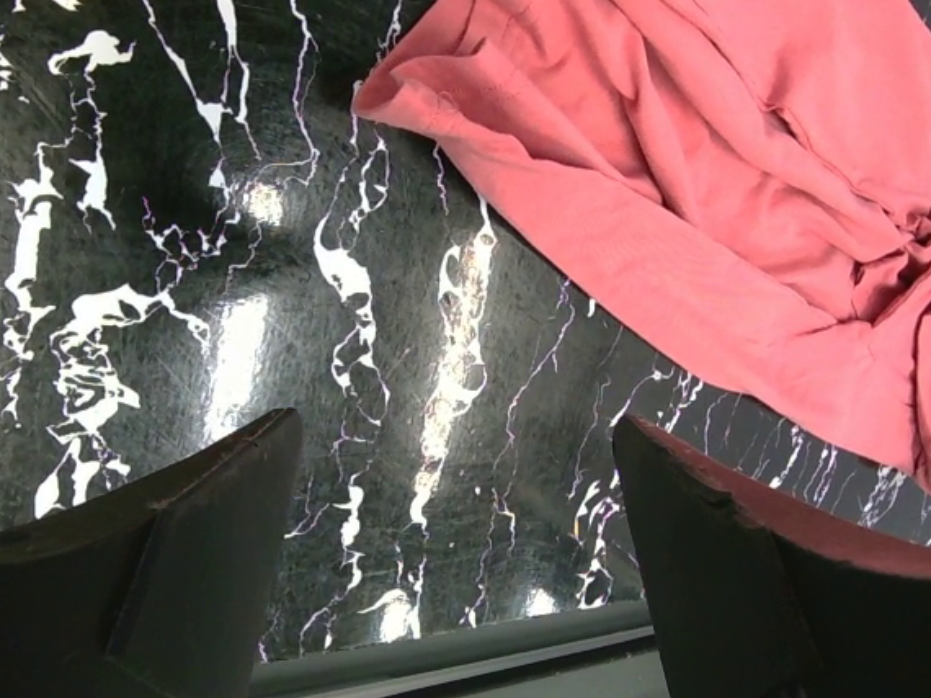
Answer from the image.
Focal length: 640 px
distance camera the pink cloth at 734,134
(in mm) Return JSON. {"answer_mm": 304}
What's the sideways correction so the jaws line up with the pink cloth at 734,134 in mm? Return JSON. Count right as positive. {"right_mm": 129}
